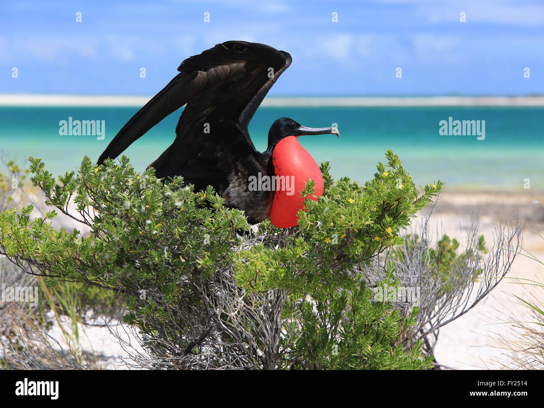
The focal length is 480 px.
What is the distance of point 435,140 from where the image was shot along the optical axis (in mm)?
29779

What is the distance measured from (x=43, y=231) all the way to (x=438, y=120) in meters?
37.0

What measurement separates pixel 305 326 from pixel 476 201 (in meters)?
11.5

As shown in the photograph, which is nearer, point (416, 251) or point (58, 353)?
point (58, 353)

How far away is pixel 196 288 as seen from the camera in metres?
2.57

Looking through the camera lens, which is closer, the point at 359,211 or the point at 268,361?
the point at 359,211

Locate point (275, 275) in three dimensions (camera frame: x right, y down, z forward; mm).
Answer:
(18, 326, 2223)

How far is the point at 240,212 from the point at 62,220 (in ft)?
15.3

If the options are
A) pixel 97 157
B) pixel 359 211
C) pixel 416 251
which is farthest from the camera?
pixel 97 157

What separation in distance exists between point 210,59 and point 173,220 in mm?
941

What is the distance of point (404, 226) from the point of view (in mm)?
2485

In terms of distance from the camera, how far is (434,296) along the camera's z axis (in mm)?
3476

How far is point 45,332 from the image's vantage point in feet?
9.38

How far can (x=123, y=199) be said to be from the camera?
2.23m

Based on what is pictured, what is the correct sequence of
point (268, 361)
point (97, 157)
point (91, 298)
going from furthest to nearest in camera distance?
point (97, 157) → point (91, 298) → point (268, 361)

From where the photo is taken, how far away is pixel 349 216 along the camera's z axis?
2.13m

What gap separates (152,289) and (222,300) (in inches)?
14.7

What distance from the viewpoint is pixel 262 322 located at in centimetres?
266

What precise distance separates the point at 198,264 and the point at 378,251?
0.94 metres

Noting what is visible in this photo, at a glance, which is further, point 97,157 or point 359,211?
point 97,157

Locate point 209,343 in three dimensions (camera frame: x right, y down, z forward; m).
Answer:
(-0.34, 0.77, 2.67)

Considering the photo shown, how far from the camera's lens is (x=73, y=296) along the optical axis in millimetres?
4689

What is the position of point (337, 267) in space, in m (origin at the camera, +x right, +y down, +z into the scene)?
(0.34, 0.32, 2.48)
